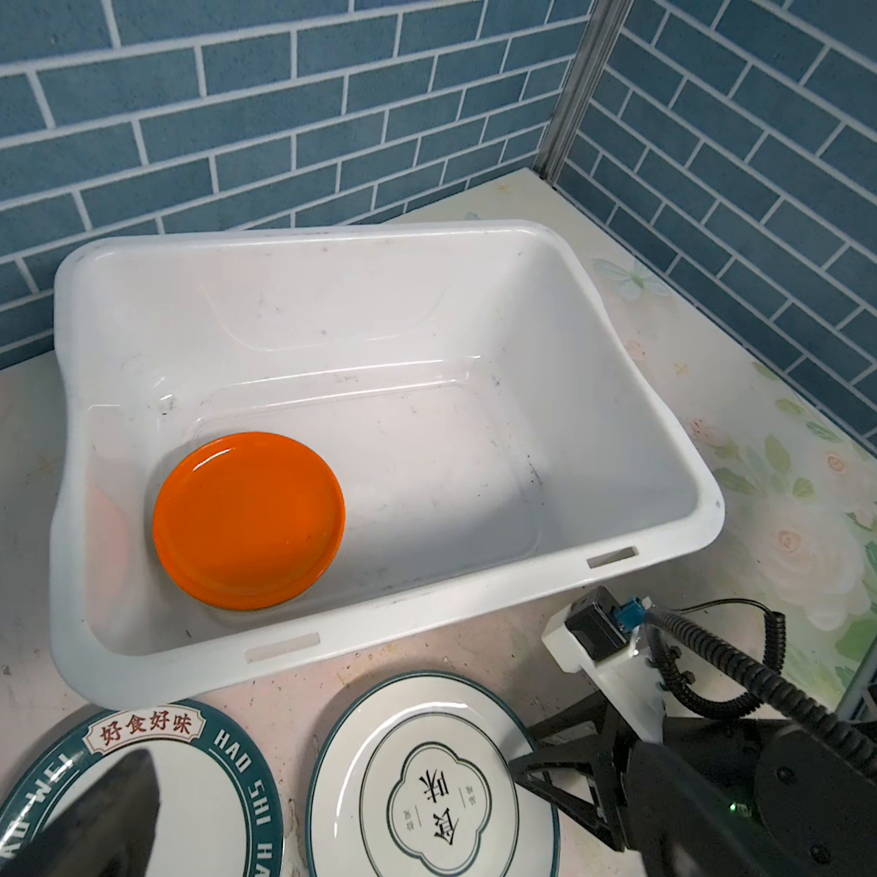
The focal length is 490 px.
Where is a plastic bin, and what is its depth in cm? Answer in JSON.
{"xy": [352, 305], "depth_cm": 47.2}
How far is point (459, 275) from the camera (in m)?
0.48
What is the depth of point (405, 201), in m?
0.69
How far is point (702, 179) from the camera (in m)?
0.68
